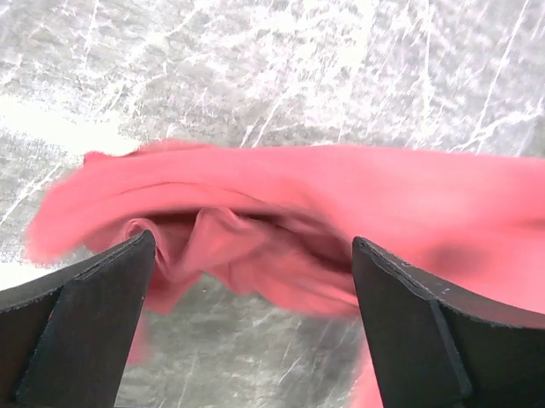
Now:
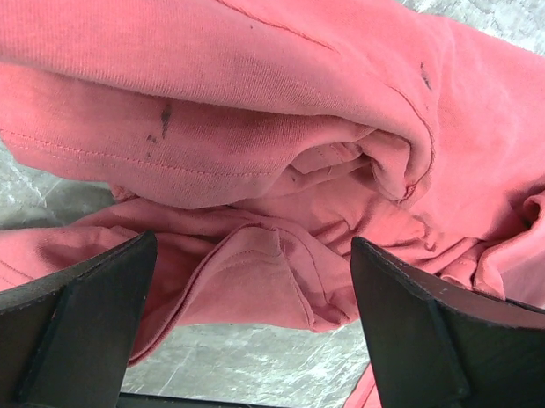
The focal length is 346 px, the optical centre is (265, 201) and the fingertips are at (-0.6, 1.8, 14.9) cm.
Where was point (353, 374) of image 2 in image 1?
[326, 368]
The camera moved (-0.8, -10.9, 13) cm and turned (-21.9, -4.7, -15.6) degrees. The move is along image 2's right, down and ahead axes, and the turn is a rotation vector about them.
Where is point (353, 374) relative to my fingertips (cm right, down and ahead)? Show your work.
In image 1: (326, 368)
Lens distortion: small
With the camera's turn undone = (326, 368) rotated by (21.9, 4.7, 15.6) degrees = (322, 239)
Shift in y = 239 - 374 = -135 px
Pixels from centre = 239 - 201 = 38 px
Depth = (focal length * move down - pixels from centre * move ahead) / shift = (346 * (-10.9) - 38 * 13) / (-135) = (-3771.4 - 494) / (-135) = -4265.4 / (-135) = 31.6 cm
Right of the camera = (x - centre x) * depth / focal length = (353 - 265) * 31.6 / 346 = 8.0 cm
Down from the camera = (y - centre y) * depth / focal length = (374 - 201) * 31.6 / 346 = 15.8 cm
Offset = (right, down, depth) - fingertips = (8.0, 15.8, 31.6) - (-0.6, 1.8, 14.9) = (8.6, 14.0, 16.7) cm
Between the fingers? no
